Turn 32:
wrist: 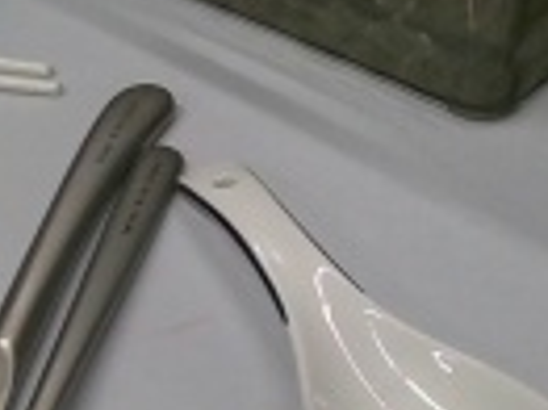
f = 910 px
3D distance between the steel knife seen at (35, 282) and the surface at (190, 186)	0.046 m
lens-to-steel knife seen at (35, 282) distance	0.212 m
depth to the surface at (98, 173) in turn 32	0.241 m
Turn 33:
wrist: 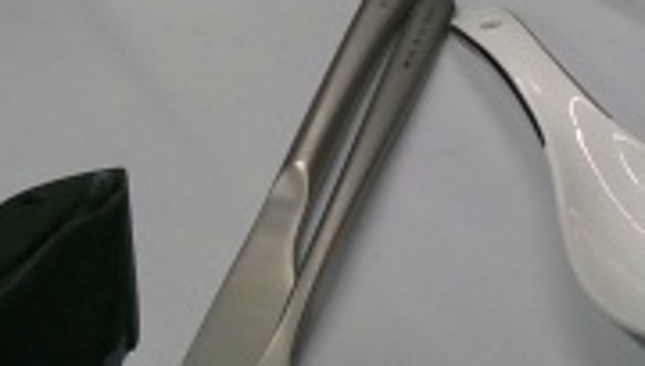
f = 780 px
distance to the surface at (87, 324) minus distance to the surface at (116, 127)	-0.162 m
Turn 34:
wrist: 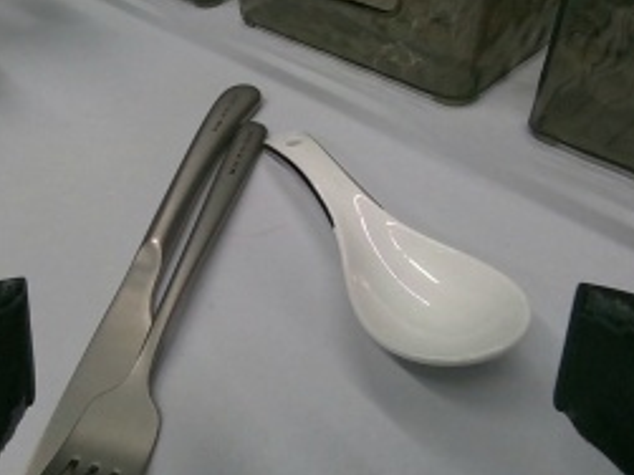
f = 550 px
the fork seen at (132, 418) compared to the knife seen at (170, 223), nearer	The fork
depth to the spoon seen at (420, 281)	0.170 m
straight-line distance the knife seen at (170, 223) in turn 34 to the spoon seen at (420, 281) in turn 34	0.091 m
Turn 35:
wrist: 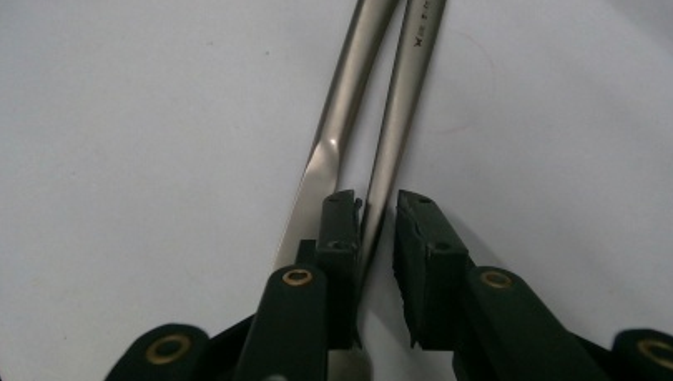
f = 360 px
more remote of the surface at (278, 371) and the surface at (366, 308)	The surface at (366, 308)
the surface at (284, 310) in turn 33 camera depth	0.182 m
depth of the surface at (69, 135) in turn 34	0.251 m
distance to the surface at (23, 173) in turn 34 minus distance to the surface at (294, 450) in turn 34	0.091 m
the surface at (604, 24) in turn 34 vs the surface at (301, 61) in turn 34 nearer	The surface at (604, 24) in turn 34
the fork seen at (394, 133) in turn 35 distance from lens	0.116 m
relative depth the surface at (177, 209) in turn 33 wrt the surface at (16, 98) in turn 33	-0.053 m
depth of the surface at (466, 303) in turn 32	0.204 m
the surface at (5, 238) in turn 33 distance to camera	0.076 m
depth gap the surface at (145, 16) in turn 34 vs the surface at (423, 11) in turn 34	0.108 m
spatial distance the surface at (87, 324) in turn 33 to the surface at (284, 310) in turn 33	0.102 m
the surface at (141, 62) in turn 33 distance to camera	0.263 m
